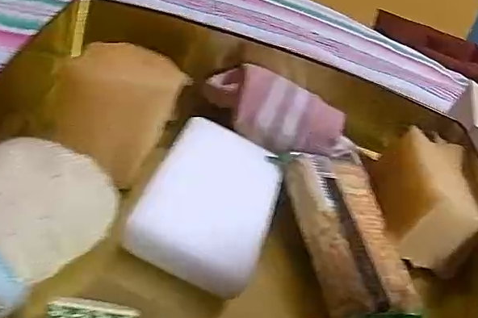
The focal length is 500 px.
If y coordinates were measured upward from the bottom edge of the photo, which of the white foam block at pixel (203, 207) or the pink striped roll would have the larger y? The pink striped roll.
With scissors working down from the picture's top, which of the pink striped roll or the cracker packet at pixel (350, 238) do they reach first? The pink striped roll.
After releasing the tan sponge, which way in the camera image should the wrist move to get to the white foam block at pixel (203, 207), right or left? Right.
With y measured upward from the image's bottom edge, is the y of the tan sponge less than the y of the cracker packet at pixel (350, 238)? No.
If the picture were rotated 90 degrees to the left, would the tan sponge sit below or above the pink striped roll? Below.
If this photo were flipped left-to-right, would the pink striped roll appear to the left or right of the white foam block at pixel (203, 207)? Left.
